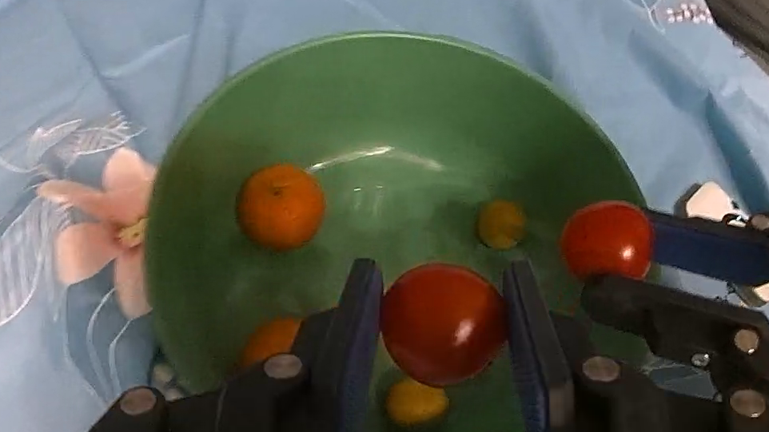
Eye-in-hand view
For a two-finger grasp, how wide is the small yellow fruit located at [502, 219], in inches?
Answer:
1.0 inches
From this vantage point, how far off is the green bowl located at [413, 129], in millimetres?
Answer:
271 millimetres
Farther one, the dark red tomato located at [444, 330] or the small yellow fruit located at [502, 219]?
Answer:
the small yellow fruit
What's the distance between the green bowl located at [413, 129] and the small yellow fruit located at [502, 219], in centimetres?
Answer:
7.0 centimetres
